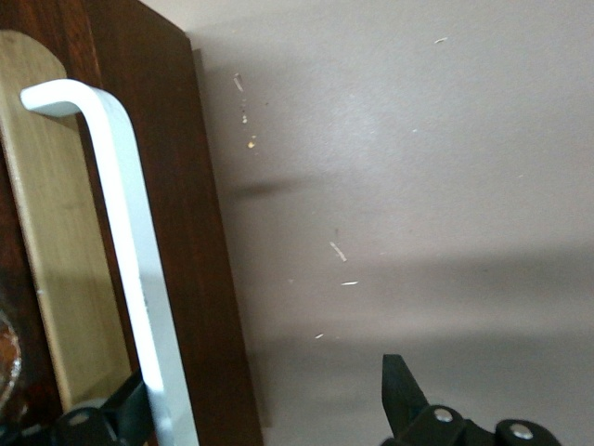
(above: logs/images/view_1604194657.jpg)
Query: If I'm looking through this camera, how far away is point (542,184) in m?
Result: 0.211 metres.
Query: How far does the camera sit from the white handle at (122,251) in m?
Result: 0.126 metres.
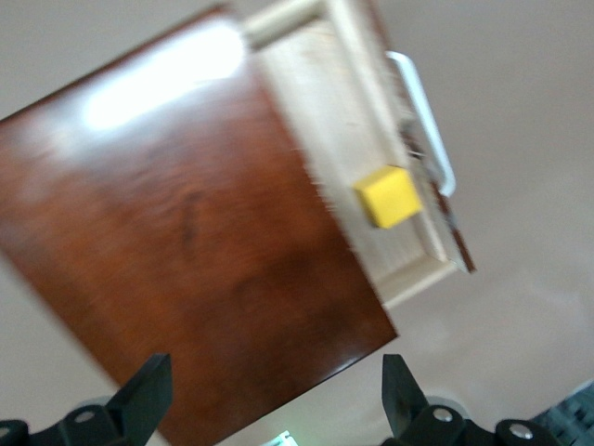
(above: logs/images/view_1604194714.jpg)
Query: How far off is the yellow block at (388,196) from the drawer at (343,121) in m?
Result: 0.095 metres.
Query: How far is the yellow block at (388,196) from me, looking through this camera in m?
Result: 0.385 metres.
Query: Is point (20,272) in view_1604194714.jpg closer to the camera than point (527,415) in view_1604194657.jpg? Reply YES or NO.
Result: NO.
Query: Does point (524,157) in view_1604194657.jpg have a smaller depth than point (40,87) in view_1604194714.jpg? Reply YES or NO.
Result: YES.
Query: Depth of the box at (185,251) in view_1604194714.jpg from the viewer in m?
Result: 0.310 metres.
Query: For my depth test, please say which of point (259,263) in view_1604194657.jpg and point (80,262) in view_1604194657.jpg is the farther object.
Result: Point (259,263) in view_1604194657.jpg.
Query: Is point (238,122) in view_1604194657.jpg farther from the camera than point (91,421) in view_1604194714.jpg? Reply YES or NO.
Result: YES.
